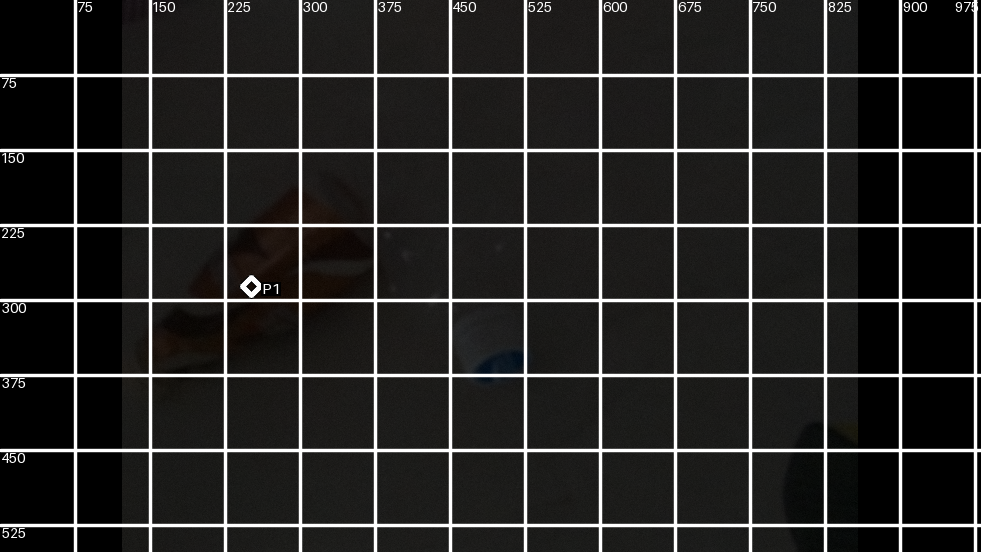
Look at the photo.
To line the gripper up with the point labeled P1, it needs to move 76 mm left.
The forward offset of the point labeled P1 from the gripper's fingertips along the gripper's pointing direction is 253 mm.
